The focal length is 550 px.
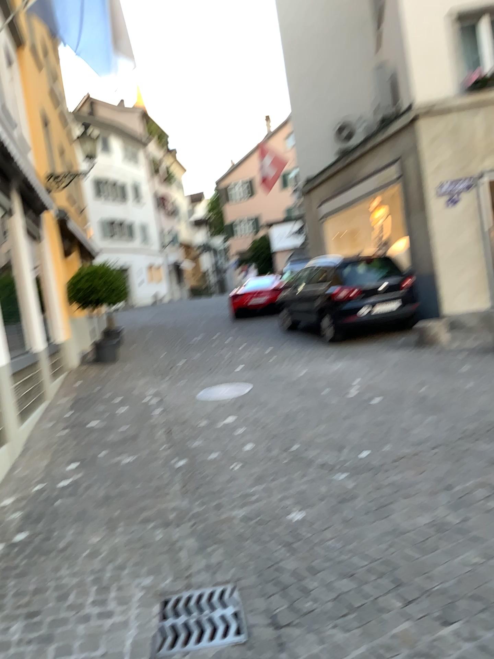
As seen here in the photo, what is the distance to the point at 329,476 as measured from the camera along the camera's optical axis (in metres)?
3.94

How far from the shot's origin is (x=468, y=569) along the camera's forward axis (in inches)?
101

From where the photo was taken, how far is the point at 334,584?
99.8 inches

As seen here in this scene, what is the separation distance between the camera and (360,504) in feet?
11.1

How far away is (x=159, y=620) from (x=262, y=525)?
94cm

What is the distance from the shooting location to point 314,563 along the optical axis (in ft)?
9.01

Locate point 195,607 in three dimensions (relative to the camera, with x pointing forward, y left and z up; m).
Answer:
(2.56, 0.24, -1.33)

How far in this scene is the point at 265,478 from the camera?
13.3 feet

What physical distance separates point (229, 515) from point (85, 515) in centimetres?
102

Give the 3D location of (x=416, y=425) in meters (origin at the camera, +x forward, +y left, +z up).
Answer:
(4.85, -1.52, -0.91)

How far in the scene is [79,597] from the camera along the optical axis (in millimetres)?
2713

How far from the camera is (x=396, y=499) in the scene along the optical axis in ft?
11.2

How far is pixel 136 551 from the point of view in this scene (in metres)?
3.16

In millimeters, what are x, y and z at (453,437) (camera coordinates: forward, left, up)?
(4406, -1669, -929)
